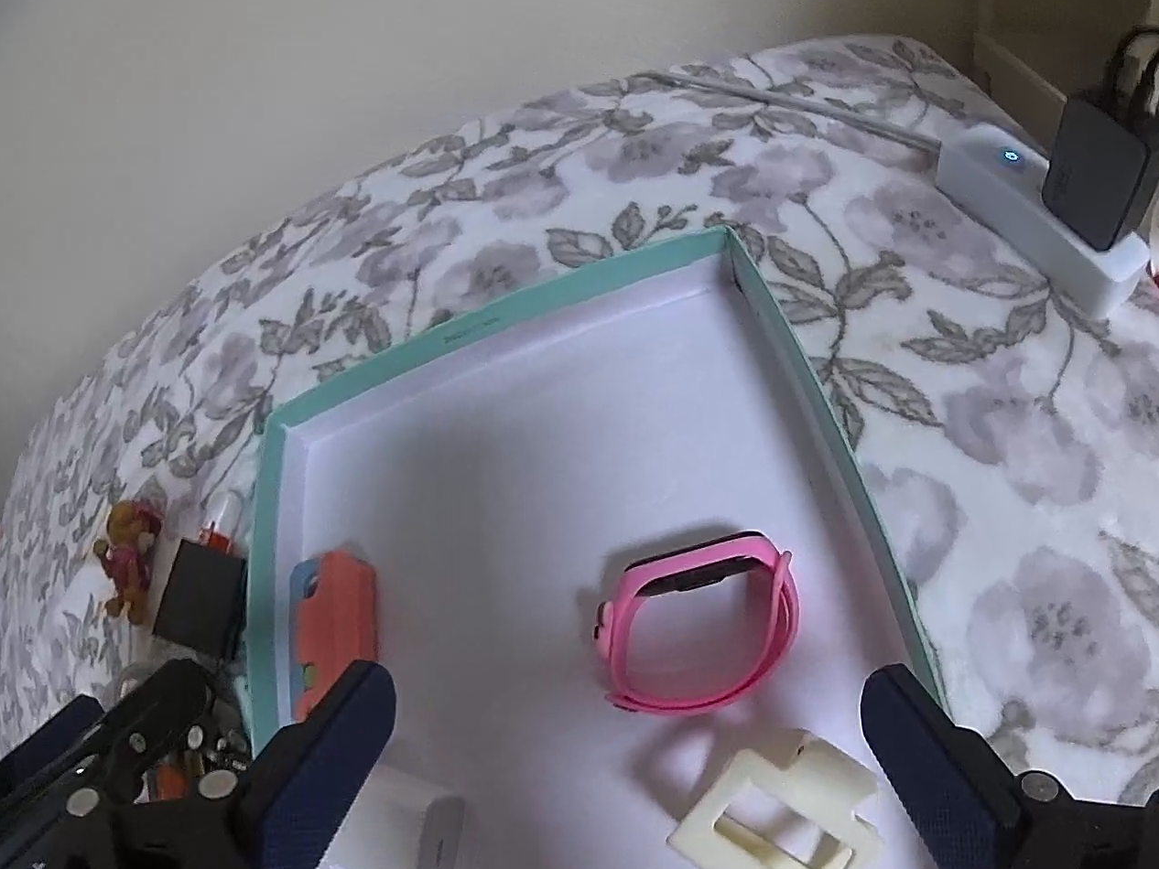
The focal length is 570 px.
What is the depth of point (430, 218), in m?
0.310
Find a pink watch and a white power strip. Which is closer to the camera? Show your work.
Pink watch: at (707, 563), depth ≈ 16.2 cm
White power strip: at (991, 175), depth ≈ 19.1 cm
Depths: 16.2 < 19.1
Answer: pink watch
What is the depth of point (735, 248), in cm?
20.4
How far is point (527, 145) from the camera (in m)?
0.322
